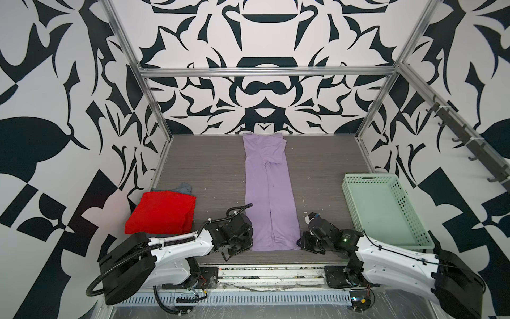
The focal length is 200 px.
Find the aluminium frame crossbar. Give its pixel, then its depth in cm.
(382, 70), 98.2 cm
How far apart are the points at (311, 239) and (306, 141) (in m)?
0.655
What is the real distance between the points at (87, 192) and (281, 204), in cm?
74.3
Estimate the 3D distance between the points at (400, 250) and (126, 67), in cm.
120.1
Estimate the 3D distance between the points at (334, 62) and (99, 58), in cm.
96.2
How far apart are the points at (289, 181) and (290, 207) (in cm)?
13.2
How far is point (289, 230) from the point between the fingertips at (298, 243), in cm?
6.2
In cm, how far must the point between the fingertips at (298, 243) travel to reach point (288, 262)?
8.5
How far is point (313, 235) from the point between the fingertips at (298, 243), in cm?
10.6
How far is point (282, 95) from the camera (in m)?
1.075
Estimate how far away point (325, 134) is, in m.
1.274
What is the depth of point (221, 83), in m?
1.019
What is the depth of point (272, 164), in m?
1.092
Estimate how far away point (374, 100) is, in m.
1.086
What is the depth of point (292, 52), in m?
0.901
